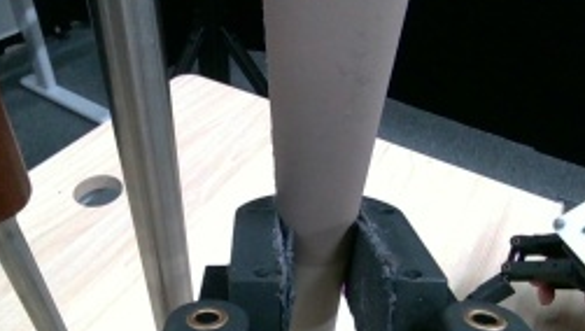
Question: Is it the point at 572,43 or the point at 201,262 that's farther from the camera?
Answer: I'd go with the point at 572,43.

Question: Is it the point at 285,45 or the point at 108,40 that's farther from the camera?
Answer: I'd go with the point at 108,40.

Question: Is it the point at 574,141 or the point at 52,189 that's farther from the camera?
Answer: I'd go with the point at 574,141.

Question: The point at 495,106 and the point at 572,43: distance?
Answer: approx 256 millimetres

